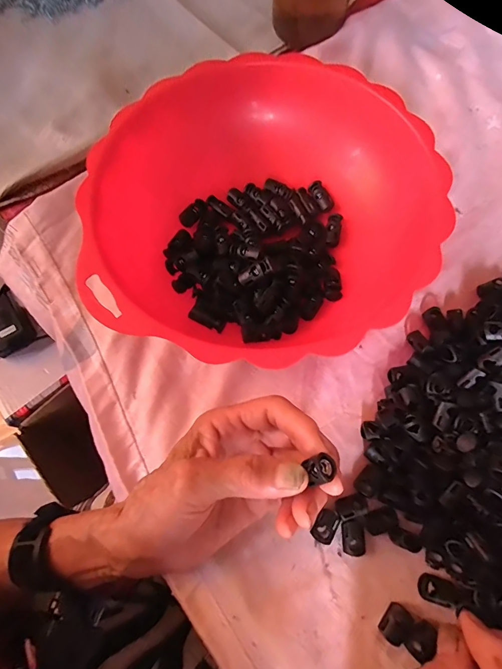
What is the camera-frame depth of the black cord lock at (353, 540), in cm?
23.9
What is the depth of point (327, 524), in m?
0.24
